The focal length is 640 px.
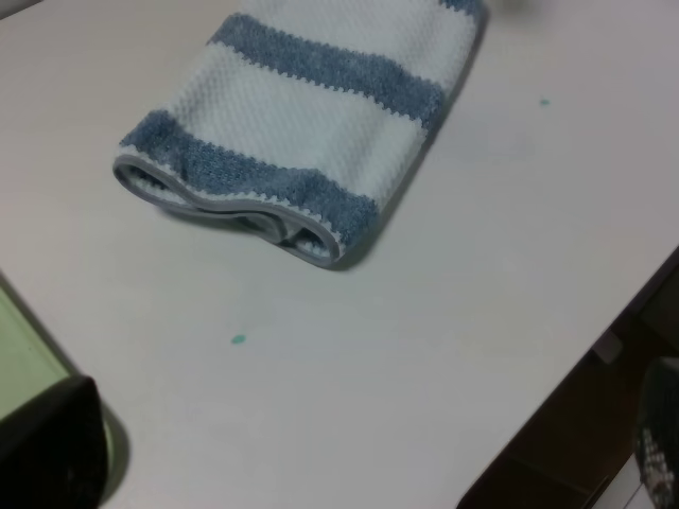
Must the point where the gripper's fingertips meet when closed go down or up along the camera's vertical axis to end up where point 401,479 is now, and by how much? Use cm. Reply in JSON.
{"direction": "down", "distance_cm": 9.5}

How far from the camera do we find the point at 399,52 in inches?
20.89

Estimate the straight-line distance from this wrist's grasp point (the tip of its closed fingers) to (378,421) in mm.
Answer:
271

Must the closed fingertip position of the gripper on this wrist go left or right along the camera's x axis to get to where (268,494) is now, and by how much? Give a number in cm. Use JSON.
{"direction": "left", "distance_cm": 4.6}

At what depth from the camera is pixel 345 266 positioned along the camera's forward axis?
44.8 centimetres

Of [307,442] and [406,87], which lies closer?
[307,442]

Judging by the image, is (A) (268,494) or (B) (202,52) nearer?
(A) (268,494)

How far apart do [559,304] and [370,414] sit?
152 mm

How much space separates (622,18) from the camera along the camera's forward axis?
0.624 m

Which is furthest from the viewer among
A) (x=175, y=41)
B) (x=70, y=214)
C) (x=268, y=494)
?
(x=175, y=41)

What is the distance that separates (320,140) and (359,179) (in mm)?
43

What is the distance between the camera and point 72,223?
46.2cm

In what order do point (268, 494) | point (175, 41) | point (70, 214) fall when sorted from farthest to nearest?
1. point (175, 41)
2. point (70, 214)
3. point (268, 494)

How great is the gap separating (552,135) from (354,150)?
0.569 ft

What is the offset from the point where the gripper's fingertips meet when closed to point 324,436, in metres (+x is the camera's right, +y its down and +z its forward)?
(-0.016, 0.075, 0.255)

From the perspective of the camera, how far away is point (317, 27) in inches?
21.39

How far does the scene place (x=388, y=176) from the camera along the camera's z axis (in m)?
0.467

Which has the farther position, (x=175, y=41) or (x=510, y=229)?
(x=175, y=41)

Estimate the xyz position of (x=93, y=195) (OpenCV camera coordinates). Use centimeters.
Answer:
(-18.5, -4.6, 47.7)

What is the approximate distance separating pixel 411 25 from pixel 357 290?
24.9 centimetres

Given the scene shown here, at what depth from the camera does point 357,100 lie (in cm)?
49.4

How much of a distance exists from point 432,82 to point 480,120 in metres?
0.051

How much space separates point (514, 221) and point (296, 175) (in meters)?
0.165

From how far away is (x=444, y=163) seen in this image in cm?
50.6

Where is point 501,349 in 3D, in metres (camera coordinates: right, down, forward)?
(0.101, 0.059, 0.416)

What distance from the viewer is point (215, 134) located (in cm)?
47.3

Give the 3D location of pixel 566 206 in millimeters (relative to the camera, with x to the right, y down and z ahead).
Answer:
(166, -39, 486)
